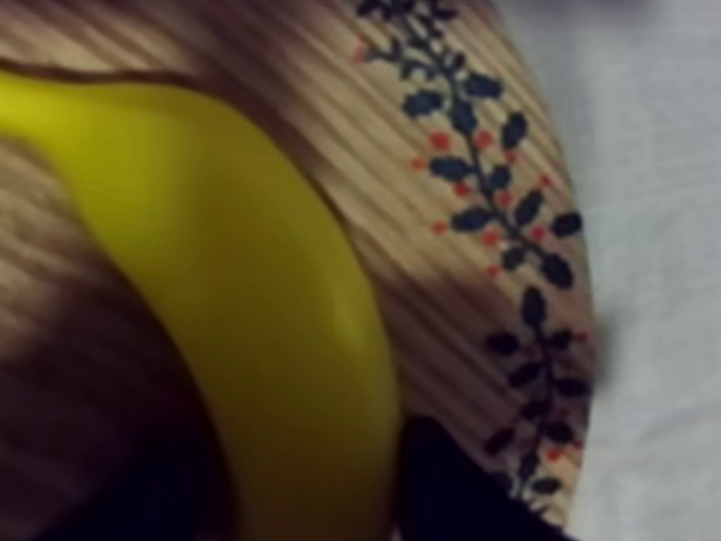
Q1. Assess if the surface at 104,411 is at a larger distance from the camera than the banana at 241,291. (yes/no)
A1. Yes.

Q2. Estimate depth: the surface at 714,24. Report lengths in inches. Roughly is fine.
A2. Approximately 6 in.

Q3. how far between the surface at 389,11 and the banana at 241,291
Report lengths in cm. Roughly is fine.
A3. Approximately 6 cm.

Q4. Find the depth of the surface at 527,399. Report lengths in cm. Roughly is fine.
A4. Approximately 14 cm.

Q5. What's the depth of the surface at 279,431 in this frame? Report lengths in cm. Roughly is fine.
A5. Approximately 10 cm.

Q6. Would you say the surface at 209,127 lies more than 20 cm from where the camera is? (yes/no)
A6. No.

